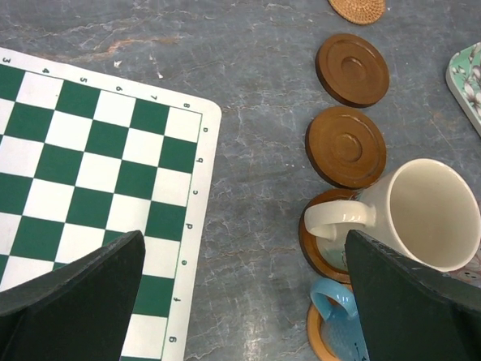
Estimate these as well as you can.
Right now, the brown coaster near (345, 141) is 33.1 cm from the gripper tips.
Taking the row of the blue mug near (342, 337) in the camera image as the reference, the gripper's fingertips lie above it.
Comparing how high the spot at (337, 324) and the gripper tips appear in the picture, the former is lower.
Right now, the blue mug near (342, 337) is 20.4 cm from the gripper tips.
